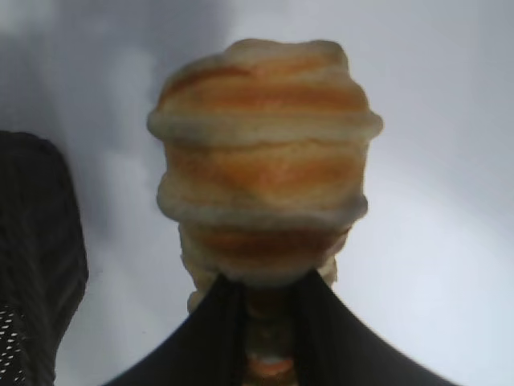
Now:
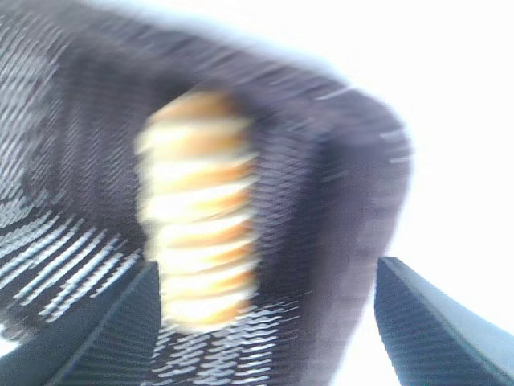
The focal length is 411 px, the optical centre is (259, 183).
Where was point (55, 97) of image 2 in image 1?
out of view
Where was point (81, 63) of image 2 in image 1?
out of view
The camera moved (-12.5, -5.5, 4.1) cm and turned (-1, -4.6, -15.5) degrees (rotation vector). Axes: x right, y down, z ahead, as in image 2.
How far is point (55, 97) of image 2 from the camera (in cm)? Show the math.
Match in image 1: out of view, so can't triangulate
Depth ≈ 34.2 cm
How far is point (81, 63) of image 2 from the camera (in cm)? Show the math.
Match in image 1: out of view, so can't triangulate
Depth ≈ 32.4 cm
